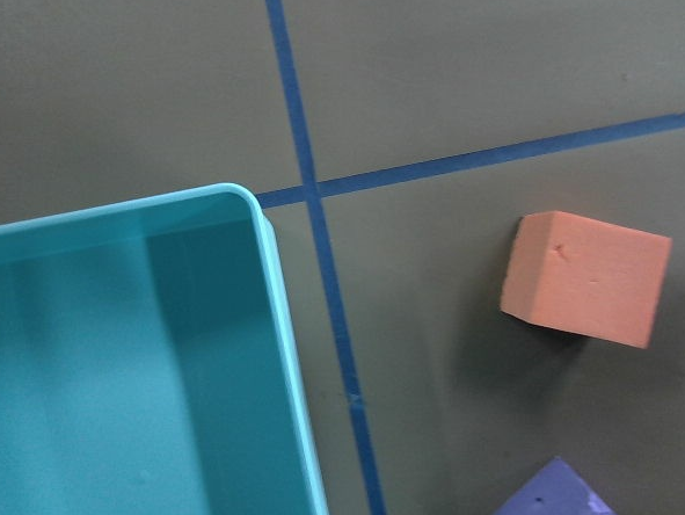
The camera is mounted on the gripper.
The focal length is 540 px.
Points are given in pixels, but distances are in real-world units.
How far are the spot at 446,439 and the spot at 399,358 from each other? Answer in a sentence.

The spot at 446,439 and the spot at 399,358 are 60 millimetres apart.

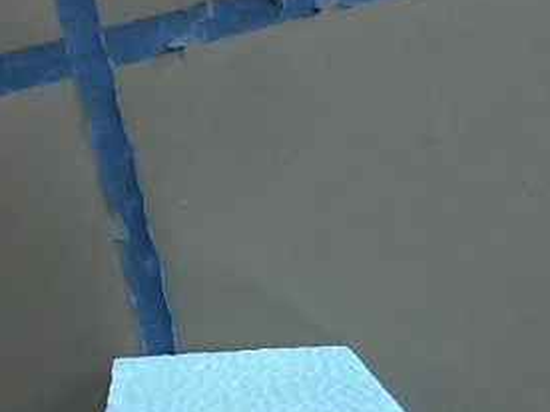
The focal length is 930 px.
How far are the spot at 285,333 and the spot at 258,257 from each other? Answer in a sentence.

The spot at 285,333 and the spot at 258,257 are 21 millimetres apart.

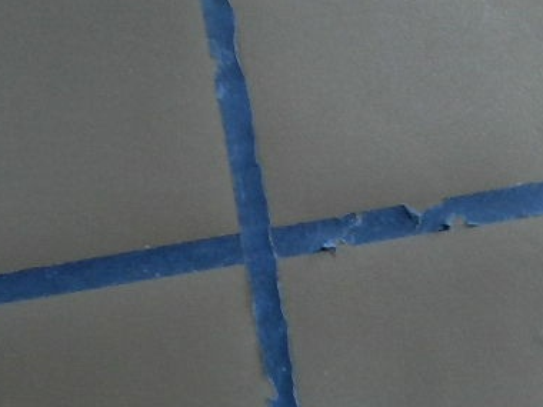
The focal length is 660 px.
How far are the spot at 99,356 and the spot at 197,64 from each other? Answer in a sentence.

The spot at 99,356 and the spot at 197,64 are 99 millimetres apart.

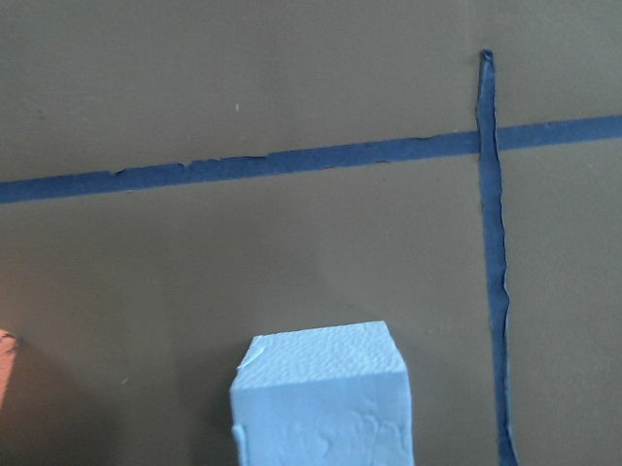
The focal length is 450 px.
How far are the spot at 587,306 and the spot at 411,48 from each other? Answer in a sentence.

The spot at 587,306 and the spot at 411,48 are 143 millimetres apart.

